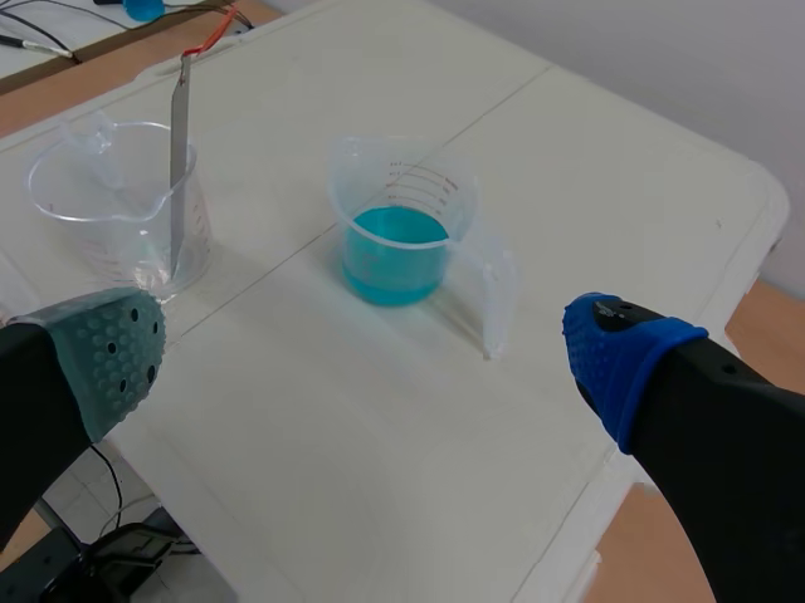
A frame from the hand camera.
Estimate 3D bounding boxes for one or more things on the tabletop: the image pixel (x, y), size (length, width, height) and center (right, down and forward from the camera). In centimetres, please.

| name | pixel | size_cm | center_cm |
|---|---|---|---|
| measuring cup with blue liquid | [406, 207] | [14.3, 9.3, 8.3] | [1.8, -4.4, 34.2] |

